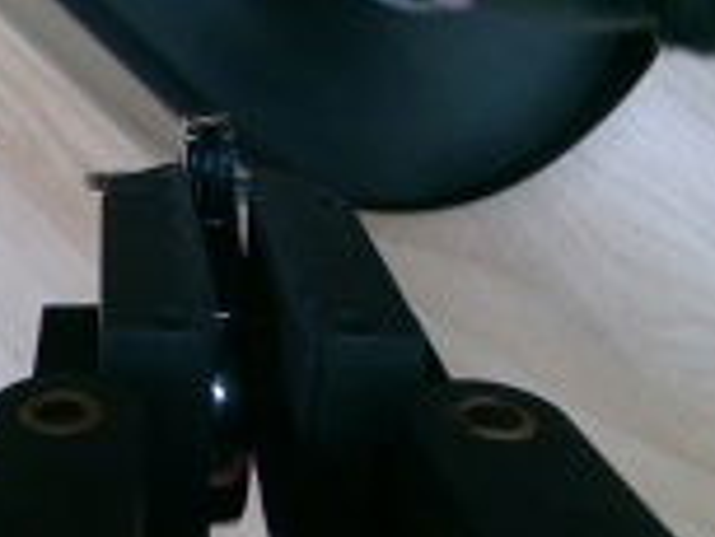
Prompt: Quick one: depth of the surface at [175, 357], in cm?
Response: 8 cm

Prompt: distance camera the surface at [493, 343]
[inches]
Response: 12 in

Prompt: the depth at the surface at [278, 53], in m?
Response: 0.29 m

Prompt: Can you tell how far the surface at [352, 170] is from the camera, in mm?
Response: 303 mm

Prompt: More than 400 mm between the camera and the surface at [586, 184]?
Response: no

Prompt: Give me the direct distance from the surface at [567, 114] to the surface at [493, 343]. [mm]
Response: 70 mm

